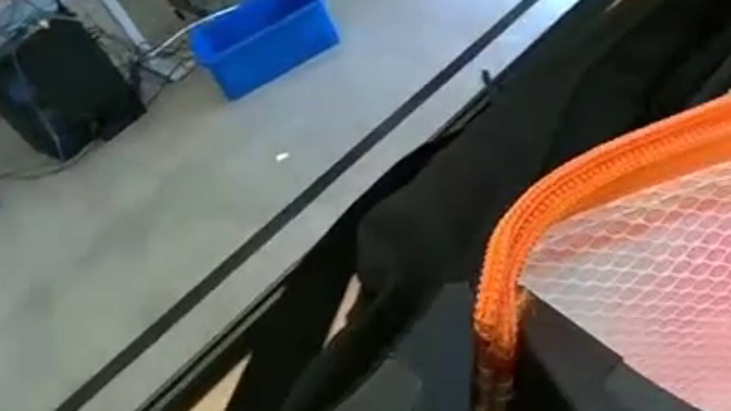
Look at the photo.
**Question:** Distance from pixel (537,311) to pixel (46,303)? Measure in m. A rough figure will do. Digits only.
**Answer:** 2.25

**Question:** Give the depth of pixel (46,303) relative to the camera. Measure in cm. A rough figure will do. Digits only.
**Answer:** 204

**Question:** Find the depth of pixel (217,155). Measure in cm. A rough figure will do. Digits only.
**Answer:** 234

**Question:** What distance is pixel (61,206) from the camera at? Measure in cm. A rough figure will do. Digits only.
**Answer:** 250

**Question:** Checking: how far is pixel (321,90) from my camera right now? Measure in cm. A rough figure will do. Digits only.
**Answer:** 240

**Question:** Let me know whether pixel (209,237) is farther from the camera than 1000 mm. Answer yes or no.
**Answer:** yes

